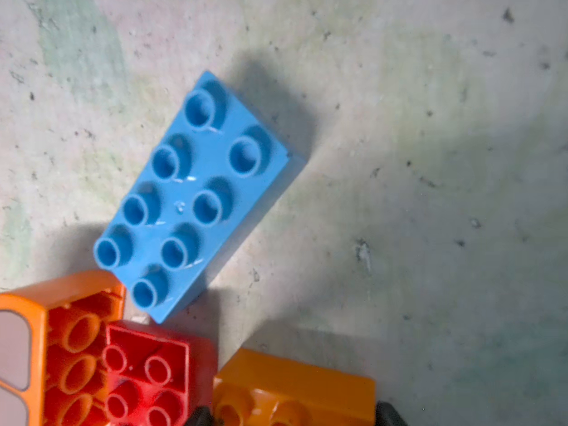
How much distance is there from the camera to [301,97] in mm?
95

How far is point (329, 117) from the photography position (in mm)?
93

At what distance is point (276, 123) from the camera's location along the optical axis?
98 millimetres

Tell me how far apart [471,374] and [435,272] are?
31 millimetres

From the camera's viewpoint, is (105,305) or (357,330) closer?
(357,330)

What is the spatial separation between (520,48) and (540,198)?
0.036 m

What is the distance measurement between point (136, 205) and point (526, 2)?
0.113 metres

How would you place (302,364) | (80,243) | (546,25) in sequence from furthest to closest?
1. (80,243)
2. (302,364)
3. (546,25)

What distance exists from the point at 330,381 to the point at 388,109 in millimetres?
78

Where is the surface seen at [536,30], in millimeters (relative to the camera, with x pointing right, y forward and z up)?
(62, 78, 41)

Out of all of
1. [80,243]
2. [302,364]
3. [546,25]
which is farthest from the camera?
[80,243]

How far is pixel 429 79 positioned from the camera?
8.5 centimetres

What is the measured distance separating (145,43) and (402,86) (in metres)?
0.085

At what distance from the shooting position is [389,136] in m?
0.089

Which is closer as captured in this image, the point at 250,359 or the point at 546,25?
the point at 546,25

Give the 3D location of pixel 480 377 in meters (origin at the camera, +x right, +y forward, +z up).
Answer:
(0.058, 0.086, -0.045)

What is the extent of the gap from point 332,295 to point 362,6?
0.255 ft

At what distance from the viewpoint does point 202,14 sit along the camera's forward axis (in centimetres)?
10.2

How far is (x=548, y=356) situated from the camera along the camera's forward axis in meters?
0.081

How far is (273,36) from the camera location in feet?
0.317

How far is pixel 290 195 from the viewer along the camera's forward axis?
9.8cm

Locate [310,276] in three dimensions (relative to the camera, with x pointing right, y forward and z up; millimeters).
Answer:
(9, 98, -20)

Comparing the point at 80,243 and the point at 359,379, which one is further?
the point at 80,243
